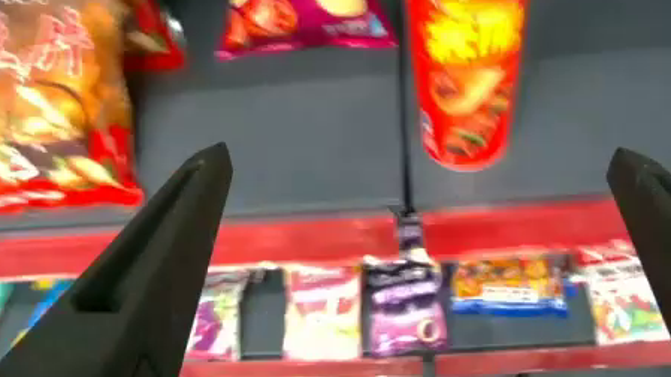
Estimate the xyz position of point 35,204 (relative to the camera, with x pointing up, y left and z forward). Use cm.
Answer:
(-1.2, 22.8, 40.0)

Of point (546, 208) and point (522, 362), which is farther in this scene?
point (522, 362)

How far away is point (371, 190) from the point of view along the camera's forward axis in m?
0.353

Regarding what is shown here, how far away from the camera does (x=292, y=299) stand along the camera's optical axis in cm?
72.0

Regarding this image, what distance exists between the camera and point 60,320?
3.37 inches

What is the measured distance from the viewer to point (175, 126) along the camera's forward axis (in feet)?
1.419

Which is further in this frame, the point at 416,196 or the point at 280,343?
the point at 280,343

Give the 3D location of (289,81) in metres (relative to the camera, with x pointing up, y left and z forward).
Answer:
(0.094, 0.039, 0.437)

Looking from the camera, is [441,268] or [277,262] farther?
[441,268]

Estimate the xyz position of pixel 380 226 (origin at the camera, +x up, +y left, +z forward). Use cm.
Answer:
(-2.7, -3.3, 34.3)

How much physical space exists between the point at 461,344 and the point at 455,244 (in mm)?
374

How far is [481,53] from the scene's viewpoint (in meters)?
0.263

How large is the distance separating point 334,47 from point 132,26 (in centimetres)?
18.0

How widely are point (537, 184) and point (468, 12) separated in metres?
0.144

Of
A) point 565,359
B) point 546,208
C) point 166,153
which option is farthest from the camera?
point 565,359

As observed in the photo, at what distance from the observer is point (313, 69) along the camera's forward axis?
1.436 feet

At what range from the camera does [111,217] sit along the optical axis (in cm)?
38.9

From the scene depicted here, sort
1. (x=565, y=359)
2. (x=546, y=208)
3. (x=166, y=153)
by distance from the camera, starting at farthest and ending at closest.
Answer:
1. (x=565, y=359)
2. (x=166, y=153)
3. (x=546, y=208)

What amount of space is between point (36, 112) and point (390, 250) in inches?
10.87

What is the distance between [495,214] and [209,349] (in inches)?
20.66

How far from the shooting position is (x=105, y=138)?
395mm

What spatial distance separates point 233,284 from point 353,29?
1.495 ft

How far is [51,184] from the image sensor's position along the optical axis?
390mm
